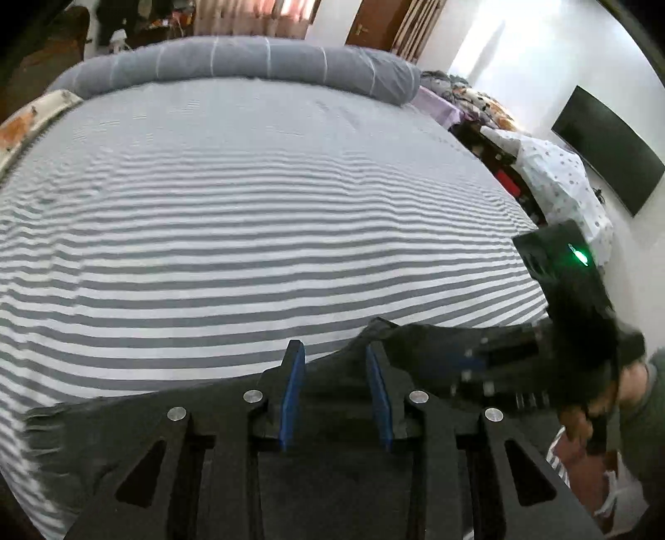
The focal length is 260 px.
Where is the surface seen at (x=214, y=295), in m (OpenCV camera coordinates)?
(-0.101, 0.012, 0.199)

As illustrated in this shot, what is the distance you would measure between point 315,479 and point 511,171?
6.389 ft

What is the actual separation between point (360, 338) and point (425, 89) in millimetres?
2533

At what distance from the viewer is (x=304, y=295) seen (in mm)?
228

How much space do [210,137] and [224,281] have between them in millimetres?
292

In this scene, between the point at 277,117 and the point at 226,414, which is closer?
the point at 226,414

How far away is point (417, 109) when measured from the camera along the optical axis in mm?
1004

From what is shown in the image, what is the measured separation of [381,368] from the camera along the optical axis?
0.097m

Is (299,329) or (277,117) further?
(277,117)

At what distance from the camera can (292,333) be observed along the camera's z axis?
20.3 cm

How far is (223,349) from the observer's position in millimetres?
177

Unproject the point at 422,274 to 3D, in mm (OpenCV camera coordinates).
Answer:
(107, -8, 294)

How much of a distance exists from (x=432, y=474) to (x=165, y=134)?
51.2cm

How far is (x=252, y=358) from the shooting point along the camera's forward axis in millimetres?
181

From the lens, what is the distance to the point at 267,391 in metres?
0.083

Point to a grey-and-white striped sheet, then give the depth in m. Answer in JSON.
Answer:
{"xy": [249, 208], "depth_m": 0.269}

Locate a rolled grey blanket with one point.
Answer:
[249,58]

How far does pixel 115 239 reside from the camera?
191mm

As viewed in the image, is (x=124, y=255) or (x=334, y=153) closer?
(x=124, y=255)

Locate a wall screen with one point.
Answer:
[611,166]
